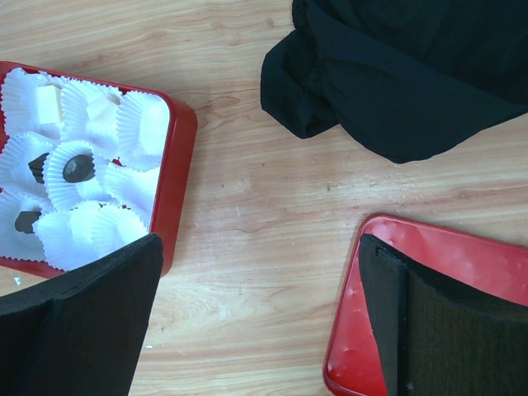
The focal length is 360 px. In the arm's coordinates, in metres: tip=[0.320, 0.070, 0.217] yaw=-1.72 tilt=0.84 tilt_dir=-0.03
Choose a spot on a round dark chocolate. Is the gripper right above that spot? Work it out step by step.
Round dark chocolate: at (79, 169)
Where the gripper would land: (294, 208)
Gap right in the picture ≈ -0.209 m
Gap up in the picture ≈ 0.037 m
Picture right, in the arm's axes = (cos(yaw), sin(yaw)) = (cos(-1.72), sin(-1.72)) = (-0.149, -0.989)
Picture up, in the arm's axes = (-sin(yaw), cos(yaw)) = (0.989, -0.149)
Move = gap right × picture right + gap up × picture up = -0.209 × (-0.149, -0.989) + 0.037 × (0.989, -0.149) = (0.068, 0.201) m
Goal = tip + move = (0.320, 0.070) + (0.068, 0.201) = (0.388, 0.271) m
Length of the move = √(0.068² + 0.201²) = 0.212 m
Lined up (within 0.02 m)? 0.212 ≥ 0.02, so no
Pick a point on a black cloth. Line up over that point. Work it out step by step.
Black cloth: at (412, 70)
Where the gripper would land: (294, 208)
Gap right in the picture ≈ 0.089 m
Gap up in the picture ≈ 0.105 m
Picture right, in the arm's axes = (cos(yaw), sin(yaw)) = (cos(-1.72), sin(-1.72)) = (-0.149, -0.989)
Picture up, in the arm's axes = (-sin(yaw), cos(yaw)) = (0.989, -0.149)
Move = gap right × picture right + gap up × picture up = 0.089 × (-0.149, -0.989) + 0.105 × (0.989, -0.149) = (0.091, -0.104) m
Goal = tip + move = (0.320, 0.070) + (0.091, -0.104) = (0.411, -0.034) m
Length of the move = √(0.091² + (-0.104)²) = 0.138 m
Lined up to begin with (within 0.02 m)? 0.138 ≥ 0.02, so no
